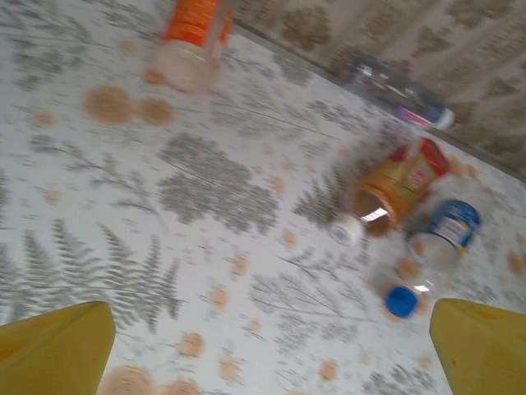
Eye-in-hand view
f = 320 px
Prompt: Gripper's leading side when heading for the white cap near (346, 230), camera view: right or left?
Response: right

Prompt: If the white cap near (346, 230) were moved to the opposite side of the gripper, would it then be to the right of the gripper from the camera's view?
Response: no

